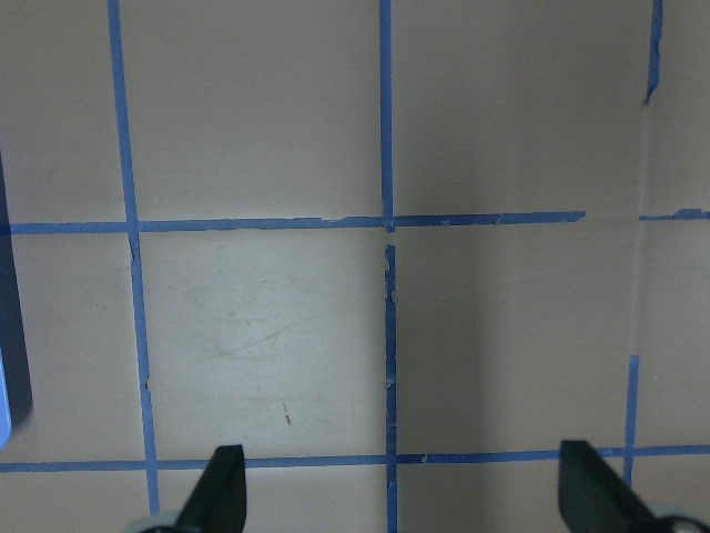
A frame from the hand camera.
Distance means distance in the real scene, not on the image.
How far is point x=624, y=274 located from point x=155, y=153?
Roughly 45.8 centimetres in a straight line.
Guess how far point x=10, y=106 is from the lens.
It's roughly 46.4 centimetres from the lens.
Work out how far point x=553, y=464 is from the camera's viewpoint.
It's about 52.5 centimetres away.
Need depth of point x=155, y=153 from the camera.
47.3 centimetres, roughly.
How far is point x=624, y=274 from me, looking through this camera?
Somewhere near 49.6 centimetres.
how far between point x=10, y=106 and point x=489, y=176
Best guess: 44.4 centimetres.
How long would a straight line from point x=553, y=464 to point x=115, y=218 be?
About 49.5 centimetres apart.
Compute the depth of point x=581, y=154 in camera coordinates.
It's 47.9 centimetres away.
